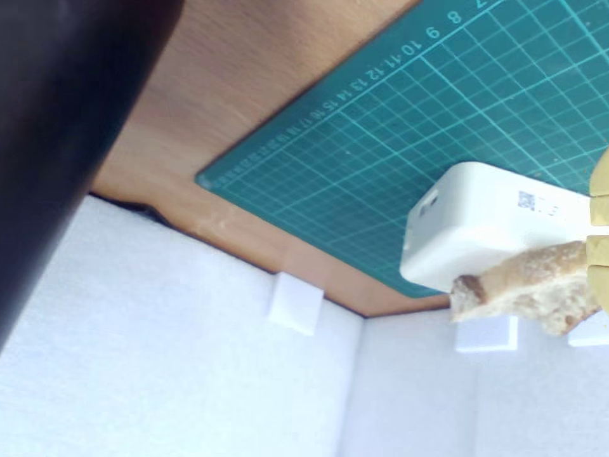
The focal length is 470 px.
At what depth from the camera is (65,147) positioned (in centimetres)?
16.8

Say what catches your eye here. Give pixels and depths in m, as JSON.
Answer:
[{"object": "toaster", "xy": [13, 158], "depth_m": 0.151}, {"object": "bread", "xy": [523, 285], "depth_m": 0.308}]

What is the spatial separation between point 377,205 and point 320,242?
116 millimetres

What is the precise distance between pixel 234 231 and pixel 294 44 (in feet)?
1.02

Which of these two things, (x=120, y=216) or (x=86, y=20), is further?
(x=120, y=216)

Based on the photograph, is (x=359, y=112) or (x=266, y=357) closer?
(x=359, y=112)

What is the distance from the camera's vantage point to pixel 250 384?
60.5 centimetres

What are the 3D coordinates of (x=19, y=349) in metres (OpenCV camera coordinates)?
(-0.278, 0.118, 0.477)

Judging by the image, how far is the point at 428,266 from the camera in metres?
0.38

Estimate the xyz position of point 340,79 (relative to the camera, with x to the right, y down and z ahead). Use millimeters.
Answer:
(24, -97, 309)

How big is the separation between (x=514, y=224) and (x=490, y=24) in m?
0.14

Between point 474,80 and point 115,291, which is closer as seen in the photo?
point 474,80

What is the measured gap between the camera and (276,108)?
0.35 metres

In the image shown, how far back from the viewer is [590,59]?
0.815 feet

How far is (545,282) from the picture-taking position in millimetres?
295

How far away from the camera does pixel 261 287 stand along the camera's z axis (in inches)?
25.36

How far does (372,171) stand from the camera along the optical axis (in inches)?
15.27

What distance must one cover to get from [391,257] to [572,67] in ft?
0.98
